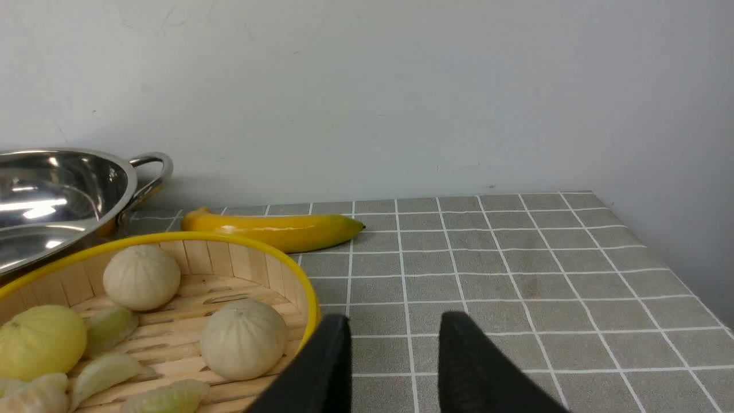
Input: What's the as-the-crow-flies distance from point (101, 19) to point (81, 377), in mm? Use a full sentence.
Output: The distance separating point (101, 19) and point (81, 377) is roughly 350 mm.
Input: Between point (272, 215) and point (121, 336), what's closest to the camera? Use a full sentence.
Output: In the comparison between point (272, 215) and point (121, 336), the closer to the camera is point (121, 336).
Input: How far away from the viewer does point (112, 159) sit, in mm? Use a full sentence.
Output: Point (112, 159) sits 505 mm from the camera.
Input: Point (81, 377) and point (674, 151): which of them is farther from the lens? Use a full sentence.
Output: Of point (81, 377) and point (674, 151), the more distant from the viewpoint is point (674, 151).
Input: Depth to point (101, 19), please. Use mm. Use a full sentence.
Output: Seen from the camera, point (101, 19) lies at a depth of 497 mm.
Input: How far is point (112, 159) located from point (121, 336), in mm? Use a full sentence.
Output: The estimated distance from point (121, 336) to point (112, 159) is 209 mm.
